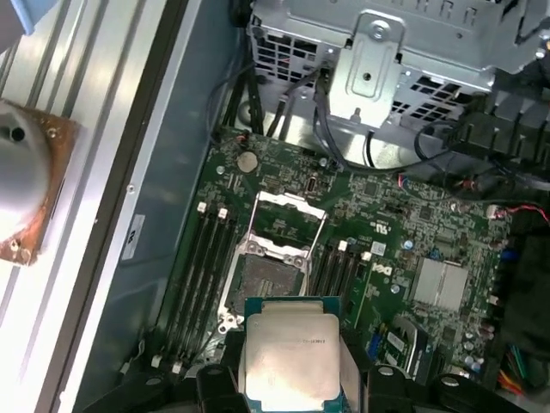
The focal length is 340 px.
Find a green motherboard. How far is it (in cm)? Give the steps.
Position in the image: (407, 253)
Opposite edges: (182, 237), (484, 323)
Span in the image = sqrt((484 - 182)^2 + (323 - 237)^2) = 314 px
Real span ≈ 30.3 cm
Depth = focal length * real span / span in the image = 340 * 30.3 / 314 = 32.8 cm
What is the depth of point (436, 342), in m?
0.32
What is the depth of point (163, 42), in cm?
18.7
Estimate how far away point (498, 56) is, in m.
0.23
